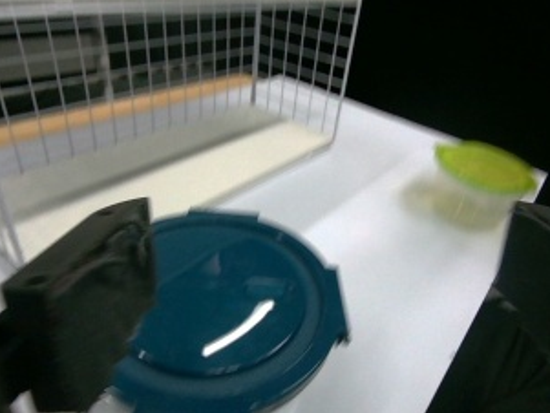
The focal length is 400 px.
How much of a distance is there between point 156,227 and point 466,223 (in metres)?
0.334

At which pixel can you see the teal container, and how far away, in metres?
(236,315), 0.212 metres

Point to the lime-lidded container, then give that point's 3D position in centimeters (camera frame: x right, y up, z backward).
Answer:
(483,172), at (22.2, 3.6, -41.3)

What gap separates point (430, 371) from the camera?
273 millimetres

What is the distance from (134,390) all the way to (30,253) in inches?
7.56

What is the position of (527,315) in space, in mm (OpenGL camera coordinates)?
(54, -23, -83)

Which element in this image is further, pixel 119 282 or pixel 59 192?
pixel 59 192

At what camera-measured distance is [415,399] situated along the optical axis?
25.5 cm

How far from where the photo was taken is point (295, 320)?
21.3 cm

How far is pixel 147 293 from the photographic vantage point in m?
0.090

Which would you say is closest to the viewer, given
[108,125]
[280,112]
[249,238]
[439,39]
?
[249,238]

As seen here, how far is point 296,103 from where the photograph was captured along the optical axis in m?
0.673

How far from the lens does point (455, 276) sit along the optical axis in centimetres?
35.8

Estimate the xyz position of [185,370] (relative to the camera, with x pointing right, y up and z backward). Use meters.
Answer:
(-0.041, -0.075, -0.183)

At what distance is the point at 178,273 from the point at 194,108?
42.0 cm

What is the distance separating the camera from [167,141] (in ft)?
1.586

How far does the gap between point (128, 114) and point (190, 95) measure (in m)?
0.121

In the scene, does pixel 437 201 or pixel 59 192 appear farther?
pixel 437 201

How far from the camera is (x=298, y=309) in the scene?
21.9cm
